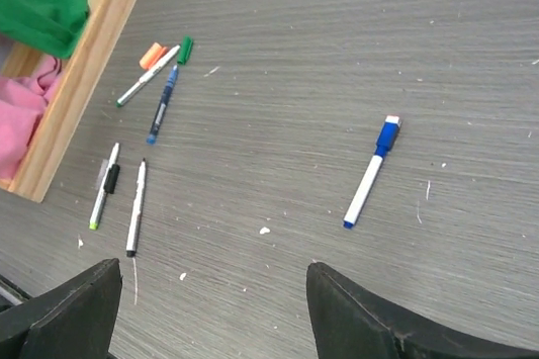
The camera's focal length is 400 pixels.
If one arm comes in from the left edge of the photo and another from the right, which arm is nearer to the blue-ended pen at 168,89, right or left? left
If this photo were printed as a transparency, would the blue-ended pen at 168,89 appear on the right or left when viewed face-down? right
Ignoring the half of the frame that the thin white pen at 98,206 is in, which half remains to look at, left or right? right
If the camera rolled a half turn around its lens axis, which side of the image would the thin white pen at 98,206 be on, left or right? right
